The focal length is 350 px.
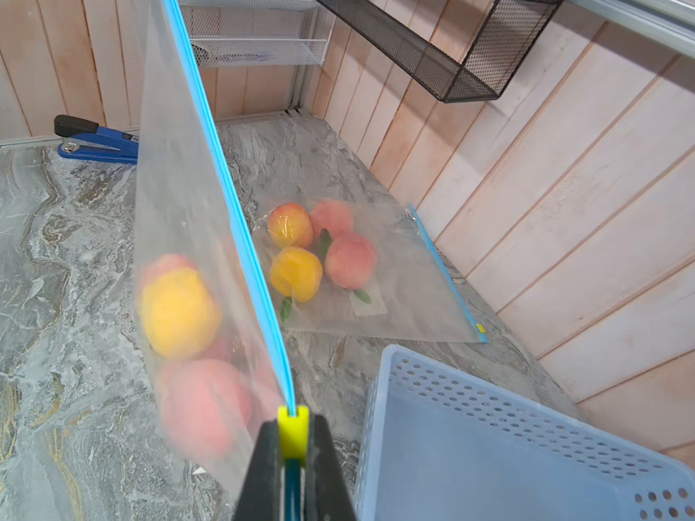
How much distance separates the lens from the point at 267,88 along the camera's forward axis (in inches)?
30.64

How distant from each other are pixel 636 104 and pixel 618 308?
0.22 metres

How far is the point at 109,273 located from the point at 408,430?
16.94 inches

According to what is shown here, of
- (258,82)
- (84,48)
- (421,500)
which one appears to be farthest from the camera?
(258,82)

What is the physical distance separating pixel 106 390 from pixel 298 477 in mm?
373

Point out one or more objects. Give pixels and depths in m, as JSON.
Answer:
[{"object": "stapler", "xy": [99, 142], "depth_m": 0.513}]

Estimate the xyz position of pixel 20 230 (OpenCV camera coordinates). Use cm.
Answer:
(-46.2, -3.9, 41.4)

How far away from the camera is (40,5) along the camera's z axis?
45.6cm

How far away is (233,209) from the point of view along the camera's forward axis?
0.12 m

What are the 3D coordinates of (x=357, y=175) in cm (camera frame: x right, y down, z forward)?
(1.5, -16.6, 72.9)

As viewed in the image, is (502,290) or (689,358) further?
(502,290)

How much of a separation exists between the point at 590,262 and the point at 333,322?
33.8 cm

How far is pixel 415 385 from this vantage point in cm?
44.4

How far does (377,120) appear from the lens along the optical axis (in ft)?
2.32

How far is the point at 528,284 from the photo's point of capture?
576mm

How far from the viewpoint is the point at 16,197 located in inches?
17.25

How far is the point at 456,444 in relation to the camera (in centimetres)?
45.0

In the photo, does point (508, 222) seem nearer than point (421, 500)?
No
